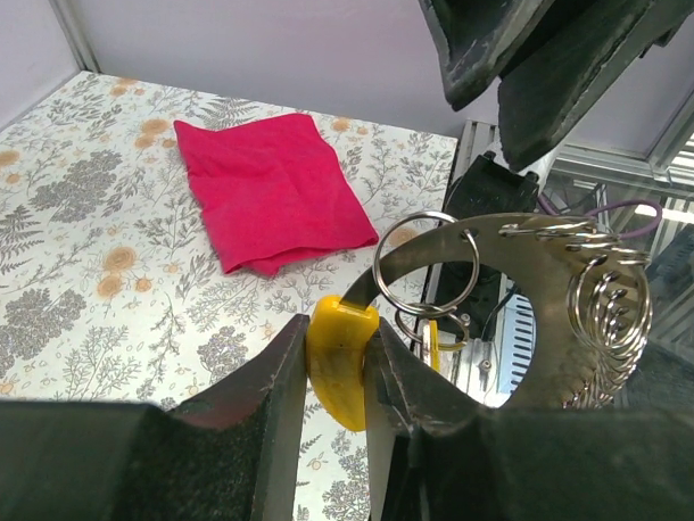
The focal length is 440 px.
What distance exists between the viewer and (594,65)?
110 millimetres

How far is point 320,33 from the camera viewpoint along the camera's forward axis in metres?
0.704

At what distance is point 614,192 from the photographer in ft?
2.161

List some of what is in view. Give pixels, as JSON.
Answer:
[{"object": "keyring", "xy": [525, 236]}]

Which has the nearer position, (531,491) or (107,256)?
(531,491)

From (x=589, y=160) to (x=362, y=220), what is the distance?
38.9cm

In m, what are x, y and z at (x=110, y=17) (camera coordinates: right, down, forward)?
(-0.420, -0.432, 0.785)

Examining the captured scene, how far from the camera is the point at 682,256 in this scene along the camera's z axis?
781 mm

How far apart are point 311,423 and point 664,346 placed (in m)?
0.883

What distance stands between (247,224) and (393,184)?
219mm

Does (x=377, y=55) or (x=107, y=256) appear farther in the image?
(x=377, y=55)

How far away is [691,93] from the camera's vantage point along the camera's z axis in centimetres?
61.1

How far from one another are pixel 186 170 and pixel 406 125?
0.380m

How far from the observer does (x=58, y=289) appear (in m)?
0.510

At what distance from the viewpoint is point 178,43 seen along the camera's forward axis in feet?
2.577

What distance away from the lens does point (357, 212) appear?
1.903ft

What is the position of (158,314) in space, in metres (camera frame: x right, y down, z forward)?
(-0.211, 0.061, 0.492)

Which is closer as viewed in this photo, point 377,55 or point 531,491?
point 531,491
